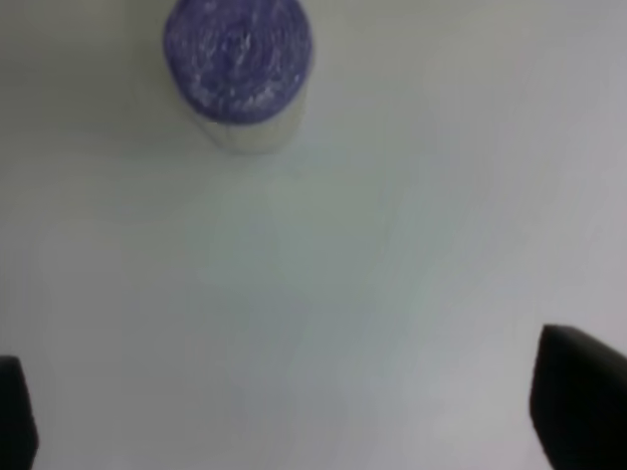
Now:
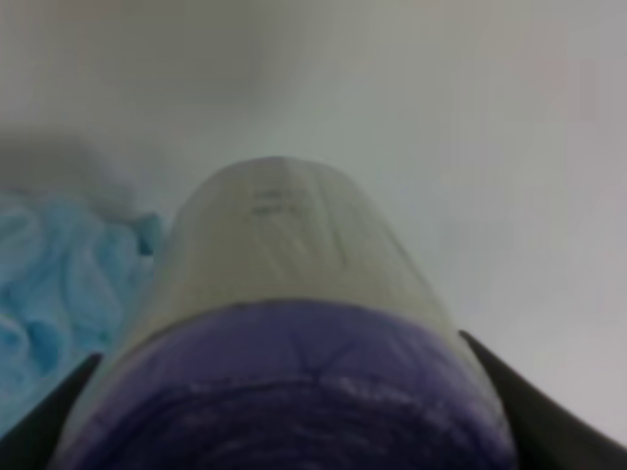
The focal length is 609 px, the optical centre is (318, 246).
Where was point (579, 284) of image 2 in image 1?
[296, 172]
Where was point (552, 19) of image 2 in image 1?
out of view
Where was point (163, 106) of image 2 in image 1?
out of view
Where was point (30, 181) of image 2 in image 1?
out of view
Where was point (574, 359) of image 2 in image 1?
[311, 239]
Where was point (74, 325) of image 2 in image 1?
out of view
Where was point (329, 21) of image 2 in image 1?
out of view
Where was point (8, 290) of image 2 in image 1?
out of view
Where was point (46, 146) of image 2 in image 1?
out of view
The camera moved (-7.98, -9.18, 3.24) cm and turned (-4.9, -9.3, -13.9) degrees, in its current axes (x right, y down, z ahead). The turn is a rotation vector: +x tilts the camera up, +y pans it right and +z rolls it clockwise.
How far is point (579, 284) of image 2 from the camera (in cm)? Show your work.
Same point in image 1: (296, 172)
Lens distortion: small
Without the rotation = (296, 172) rotated by (4.9, 9.3, 13.9) degrees = (420, 127)
Shift in x = 420 − 579 = -159 px
Pixels from centre = 420 − 318 = 102 px
Depth = (focal length × move right − pixels from centre × move ahead) ÷ shift = (609 × (-7.98) − 102 × 3.24) ÷ (-159) = (-4859.82 − 330.48) ÷ (-159) = -5190.3 ÷ (-159) = 32.6 cm
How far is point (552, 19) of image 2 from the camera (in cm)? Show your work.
Same point in image 1: out of view, so can't triangulate
Depth by eye ≈ 31.9 cm
